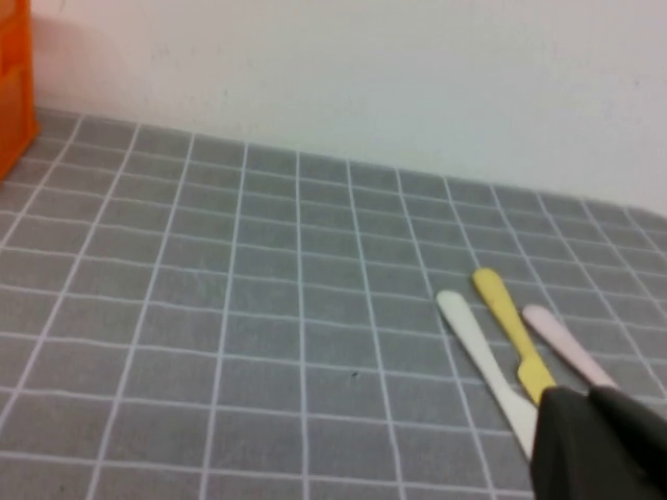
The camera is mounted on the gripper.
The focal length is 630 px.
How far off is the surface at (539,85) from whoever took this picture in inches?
21.8 in from the camera.
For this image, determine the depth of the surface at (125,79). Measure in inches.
That's 21.1 in.
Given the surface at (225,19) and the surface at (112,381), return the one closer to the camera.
The surface at (112,381), I think.
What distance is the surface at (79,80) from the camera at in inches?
I'd say 21.1 in.
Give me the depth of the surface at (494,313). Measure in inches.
The camera is 17.3 in from the surface at (494,313).
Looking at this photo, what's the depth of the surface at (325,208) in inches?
I'd say 20.2 in.
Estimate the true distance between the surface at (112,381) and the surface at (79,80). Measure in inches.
About 12.4 in.
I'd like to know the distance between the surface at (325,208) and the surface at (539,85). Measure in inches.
Looks like 8.6 in.
